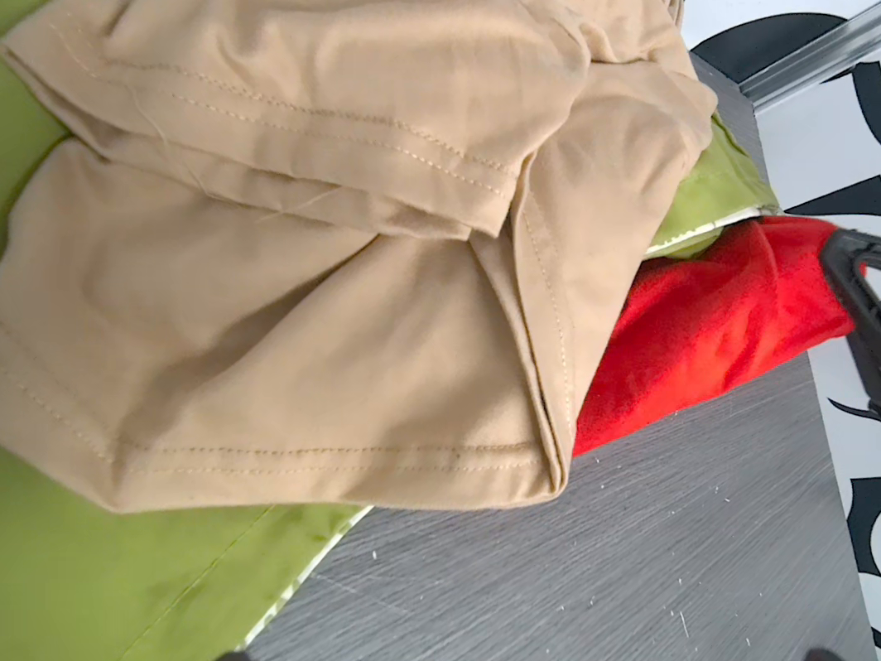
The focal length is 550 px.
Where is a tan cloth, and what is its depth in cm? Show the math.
Pixel: (331, 230)
Edge pixels: (17, 204), (671, 199)
Size in the image = √((671 - 17)² + (204 - 199)²) = 654 px
True size ≈ 19.6 cm
Depth = focal length × true size / size in the image = 550 × 19.6 / 654 = 16.5 cm
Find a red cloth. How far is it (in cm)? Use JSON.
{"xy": [729, 313], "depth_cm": 23.4}
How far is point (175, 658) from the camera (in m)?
0.155
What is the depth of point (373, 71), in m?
0.161
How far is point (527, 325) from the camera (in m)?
0.177
